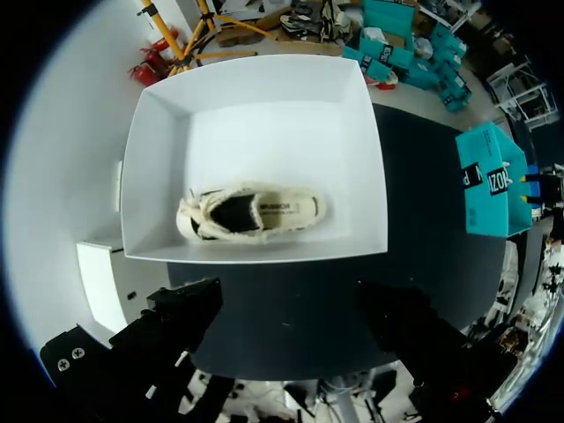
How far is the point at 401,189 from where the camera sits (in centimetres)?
34.4

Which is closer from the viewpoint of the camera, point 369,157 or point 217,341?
point 369,157

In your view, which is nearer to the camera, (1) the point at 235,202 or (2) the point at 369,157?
(2) the point at 369,157

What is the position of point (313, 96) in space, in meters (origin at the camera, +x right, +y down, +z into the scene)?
(0.053, -0.244, 0.321)

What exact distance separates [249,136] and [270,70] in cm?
13.7

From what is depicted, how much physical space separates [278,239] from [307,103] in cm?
28.5

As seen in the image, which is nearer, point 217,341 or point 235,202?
point 235,202

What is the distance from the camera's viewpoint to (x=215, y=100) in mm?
308

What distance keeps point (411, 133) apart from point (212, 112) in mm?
461

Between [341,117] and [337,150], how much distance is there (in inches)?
2.99

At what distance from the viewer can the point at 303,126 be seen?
1.111ft

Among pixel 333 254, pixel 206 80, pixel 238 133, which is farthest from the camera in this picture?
pixel 238 133

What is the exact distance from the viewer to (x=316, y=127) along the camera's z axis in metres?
0.339

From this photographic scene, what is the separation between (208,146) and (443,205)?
0.565 metres

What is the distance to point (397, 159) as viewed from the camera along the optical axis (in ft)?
1.129

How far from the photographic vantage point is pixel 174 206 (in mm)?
337

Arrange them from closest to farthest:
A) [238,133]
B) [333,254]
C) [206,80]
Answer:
1. [333,254]
2. [206,80]
3. [238,133]

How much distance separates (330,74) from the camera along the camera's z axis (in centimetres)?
24.8

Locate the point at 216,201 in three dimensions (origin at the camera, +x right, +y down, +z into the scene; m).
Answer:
(-0.103, -0.022, 0.257)

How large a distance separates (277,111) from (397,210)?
1.057 feet

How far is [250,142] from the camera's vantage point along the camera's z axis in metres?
0.337

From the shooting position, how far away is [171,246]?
319 mm

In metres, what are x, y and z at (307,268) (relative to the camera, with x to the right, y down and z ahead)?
(0.038, 0.098, 0.343)
